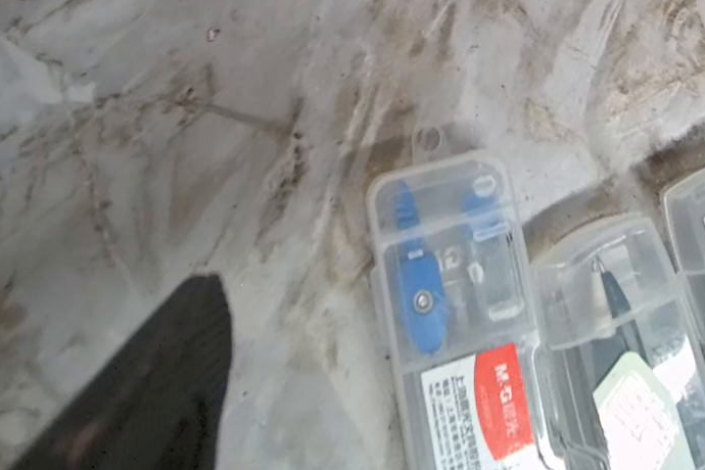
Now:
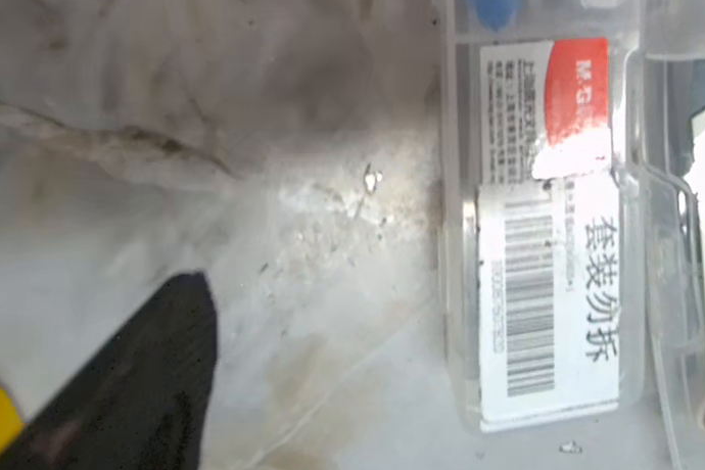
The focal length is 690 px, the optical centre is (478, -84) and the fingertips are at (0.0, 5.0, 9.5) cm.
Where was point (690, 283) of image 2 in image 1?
out of view
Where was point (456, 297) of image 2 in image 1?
out of view
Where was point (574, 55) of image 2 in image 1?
[492, 362]
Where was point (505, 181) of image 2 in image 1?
out of view
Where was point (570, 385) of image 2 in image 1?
out of view
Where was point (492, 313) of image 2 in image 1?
out of view
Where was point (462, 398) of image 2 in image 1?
out of view
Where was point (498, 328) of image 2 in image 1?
out of view
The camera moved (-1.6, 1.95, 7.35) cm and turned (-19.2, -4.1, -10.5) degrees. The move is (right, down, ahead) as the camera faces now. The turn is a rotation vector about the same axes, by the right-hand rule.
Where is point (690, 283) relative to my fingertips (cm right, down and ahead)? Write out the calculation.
Same point in image 1: out of view, so can't triangulate
Depth by eye ≈ 15.9 cm
Right of the camera ≈ 4.9 cm
Down from the camera ≈ 7.9 cm
Offset = (right, down, depth) - fingertips = (4.9, 7.9, 15.9) - (0.0, 5.0, 9.5) = (4.9, 2.9, 6.4) cm
If I closed now, would that point be between the fingertips? no
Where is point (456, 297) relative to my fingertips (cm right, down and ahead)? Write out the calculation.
Same point in image 1: out of view, so can't triangulate
Depth by eye ≈ 14.7 cm
Right of the camera ≈ -0.5 cm
Down from the camera ≈ 7.6 cm
Offset = (right, down, depth) - fingertips = (-0.5, 7.6, 14.7) - (0.0, 5.0, 9.5) = (-0.5, 2.6, 5.2) cm
If I closed now, would that point be between the fingertips? no
